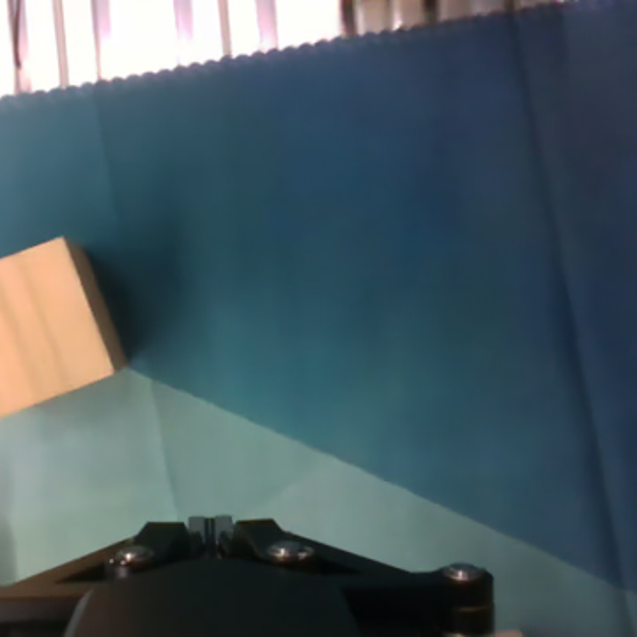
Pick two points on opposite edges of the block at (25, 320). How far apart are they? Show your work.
True span: about 5.9 cm
Endpoints: (2, 259), (53, 395)
Span in pixels = sqrt((53 - 2)^2 + (395 - 259)^2) = 145 px
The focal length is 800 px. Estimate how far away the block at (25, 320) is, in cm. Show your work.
Distance from the camera = focal length * true span / span in pixels = 800 * 5.9 / 145 = 32.6 cm
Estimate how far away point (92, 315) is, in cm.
32.7
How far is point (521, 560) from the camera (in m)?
0.389
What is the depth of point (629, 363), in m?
0.390
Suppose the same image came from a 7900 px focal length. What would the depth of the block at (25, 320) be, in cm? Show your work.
Distance from the camera = focal length * true span / span in pixels = 7900 * 5.9 / 145 = 321.4 cm
